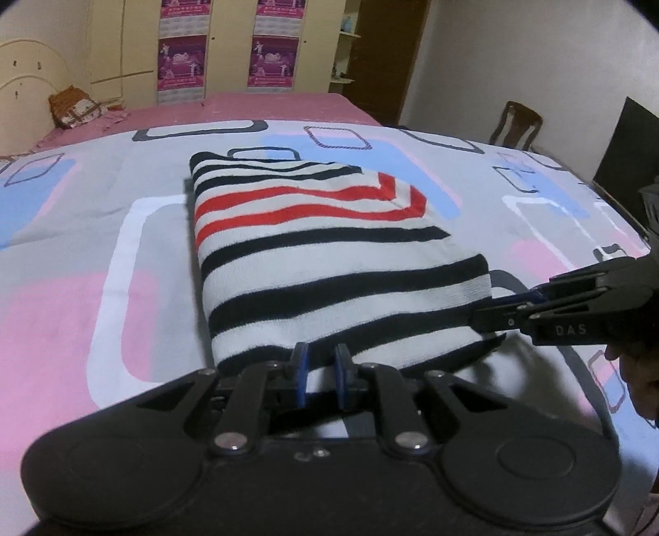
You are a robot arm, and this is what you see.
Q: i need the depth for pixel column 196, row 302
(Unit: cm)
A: About 19.1 cm from the camera.
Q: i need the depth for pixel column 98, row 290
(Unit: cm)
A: It's about 17.8 cm away.
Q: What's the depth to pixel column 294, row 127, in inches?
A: It's roughly 19.2 in from the lens.
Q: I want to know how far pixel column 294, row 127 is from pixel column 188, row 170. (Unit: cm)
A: Somewhere around 23.9 cm.
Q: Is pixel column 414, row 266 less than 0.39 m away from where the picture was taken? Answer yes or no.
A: Yes
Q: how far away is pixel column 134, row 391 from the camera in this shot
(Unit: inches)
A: It's about 5.5 in away.
